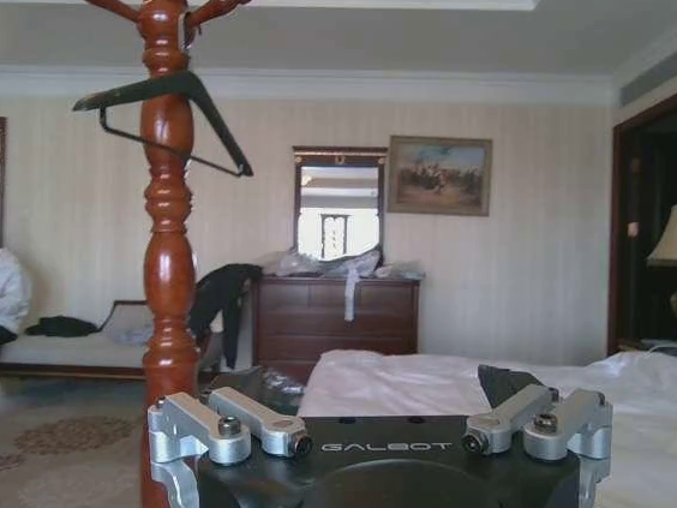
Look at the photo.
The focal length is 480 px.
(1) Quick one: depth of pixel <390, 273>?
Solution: roughly 3.34 m
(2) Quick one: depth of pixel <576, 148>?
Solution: roughly 3.75 m
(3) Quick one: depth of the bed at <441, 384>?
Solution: roughly 1.42 m
